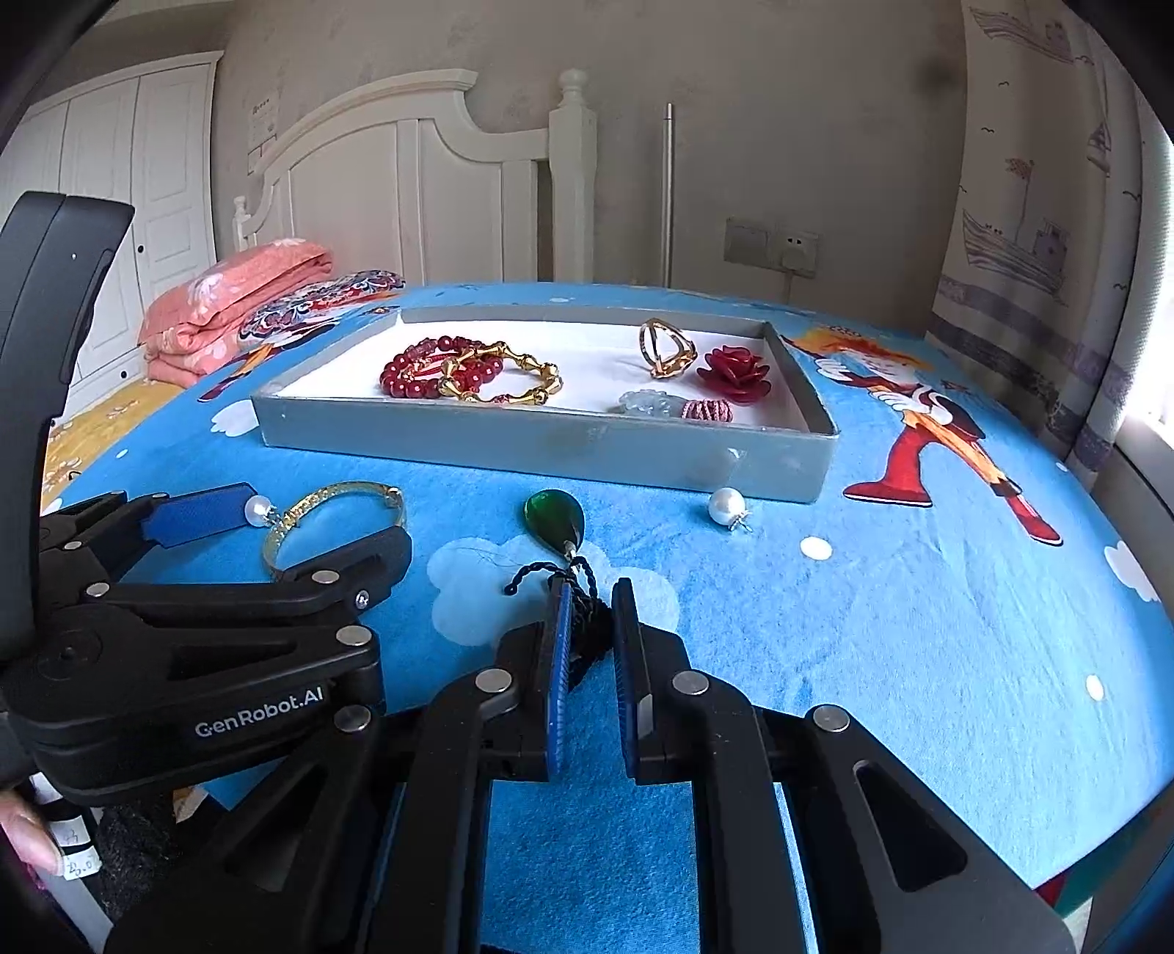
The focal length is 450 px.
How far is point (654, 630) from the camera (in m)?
0.095
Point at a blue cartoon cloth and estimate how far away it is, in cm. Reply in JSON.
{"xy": [955, 594], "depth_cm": 12.7}
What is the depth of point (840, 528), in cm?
16.0
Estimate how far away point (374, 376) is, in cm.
28.2
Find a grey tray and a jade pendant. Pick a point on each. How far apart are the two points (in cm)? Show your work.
Grey tray: at (617, 448), depth ~ 17.3 cm
Jade pendant: at (552, 514), depth ~ 16.2 cm
Offset in the image plane ~ 3.4 cm
Depth offset = 17.3 - 16.2 = 1.1 cm
Total distance = sqrt(offset in the image plane**2 + depth offset**2) = sqrt(3.4**2 + 1.1**2) = 3.6 cm
